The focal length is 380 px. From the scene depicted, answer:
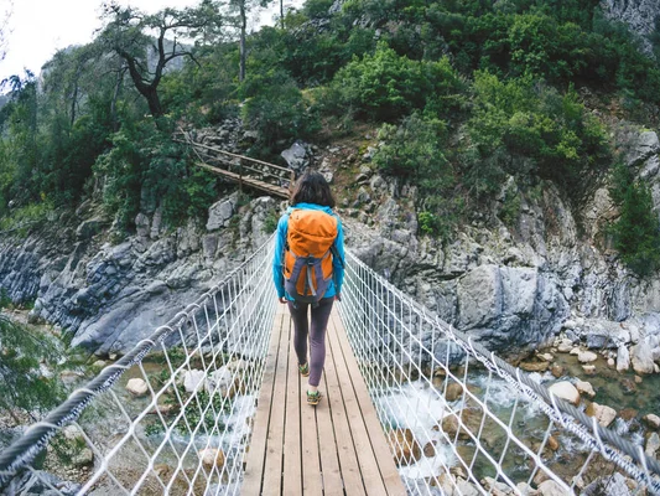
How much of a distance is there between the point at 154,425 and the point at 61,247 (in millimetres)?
5948

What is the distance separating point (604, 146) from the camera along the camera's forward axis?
28.4 feet

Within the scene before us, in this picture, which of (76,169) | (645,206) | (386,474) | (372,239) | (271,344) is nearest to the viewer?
(386,474)

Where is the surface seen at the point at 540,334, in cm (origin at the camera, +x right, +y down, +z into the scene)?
(347, 142, 646)

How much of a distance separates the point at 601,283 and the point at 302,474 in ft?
26.4

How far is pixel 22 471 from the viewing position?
60cm

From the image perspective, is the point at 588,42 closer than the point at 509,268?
No

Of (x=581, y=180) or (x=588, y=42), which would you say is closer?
(x=581, y=180)

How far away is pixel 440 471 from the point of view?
12.9 ft

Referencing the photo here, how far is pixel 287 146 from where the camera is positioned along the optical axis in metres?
8.07

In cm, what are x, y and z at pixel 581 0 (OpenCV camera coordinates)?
(855, -842, 1339)

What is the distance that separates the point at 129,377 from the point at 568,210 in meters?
8.81

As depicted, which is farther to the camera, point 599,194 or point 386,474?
point 599,194

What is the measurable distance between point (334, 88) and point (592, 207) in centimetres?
608

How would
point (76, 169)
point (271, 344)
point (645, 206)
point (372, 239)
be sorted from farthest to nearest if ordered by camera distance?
point (76, 169) → point (645, 206) → point (372, 239) → point (271, 344)

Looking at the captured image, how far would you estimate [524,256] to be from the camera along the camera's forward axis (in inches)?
273

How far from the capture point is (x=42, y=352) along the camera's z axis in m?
3.79

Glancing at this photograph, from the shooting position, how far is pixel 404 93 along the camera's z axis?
315 inches

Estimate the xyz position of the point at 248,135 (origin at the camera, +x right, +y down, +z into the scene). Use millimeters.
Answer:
(-1812, -2474, 8419)

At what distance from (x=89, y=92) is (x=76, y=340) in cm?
546

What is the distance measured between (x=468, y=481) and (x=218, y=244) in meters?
5.09

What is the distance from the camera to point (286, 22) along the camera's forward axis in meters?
12.9

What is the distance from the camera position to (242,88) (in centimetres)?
865
